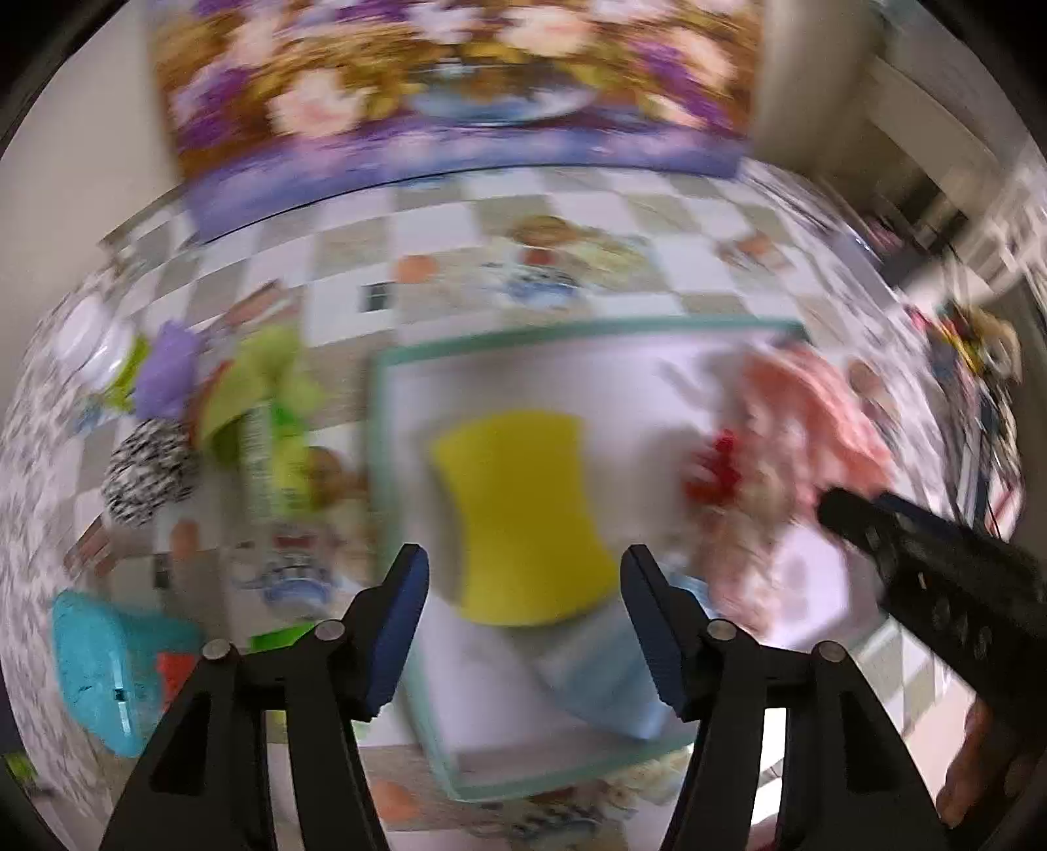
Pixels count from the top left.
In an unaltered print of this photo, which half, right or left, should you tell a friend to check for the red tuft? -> right
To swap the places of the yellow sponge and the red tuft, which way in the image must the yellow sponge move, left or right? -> right
